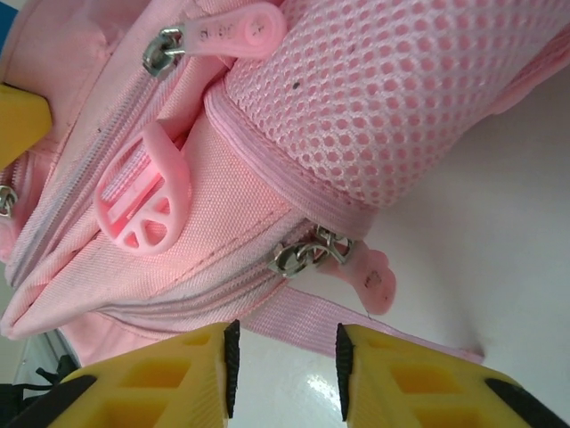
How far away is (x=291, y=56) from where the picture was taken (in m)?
0.092

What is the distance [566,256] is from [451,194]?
6.4 centimetres

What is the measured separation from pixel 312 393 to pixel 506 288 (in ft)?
0.488

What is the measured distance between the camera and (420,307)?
0.211 meters

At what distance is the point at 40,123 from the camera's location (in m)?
0.150

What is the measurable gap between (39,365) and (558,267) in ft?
2.595

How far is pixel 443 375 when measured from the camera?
2.58 inches

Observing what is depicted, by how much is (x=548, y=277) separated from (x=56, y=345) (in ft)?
2.320

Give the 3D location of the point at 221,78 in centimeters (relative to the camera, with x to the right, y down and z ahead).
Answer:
(-2.0, -4.3, 11.1)

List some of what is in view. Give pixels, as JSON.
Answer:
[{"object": "pink strap", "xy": [304, 322]}, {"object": "metal zip slider", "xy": [300, 255]}]

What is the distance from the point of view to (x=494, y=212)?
19.3 cm

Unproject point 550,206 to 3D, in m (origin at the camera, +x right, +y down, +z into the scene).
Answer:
(0.137, -0.004, 0.177)

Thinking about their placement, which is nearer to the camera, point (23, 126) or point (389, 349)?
point (389, 349)

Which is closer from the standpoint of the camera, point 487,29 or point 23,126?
point 487,29

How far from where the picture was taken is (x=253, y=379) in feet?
0.954

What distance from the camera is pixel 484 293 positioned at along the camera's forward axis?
190 millimetres

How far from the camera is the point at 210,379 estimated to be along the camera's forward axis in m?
0.064

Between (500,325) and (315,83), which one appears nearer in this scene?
(315,83)
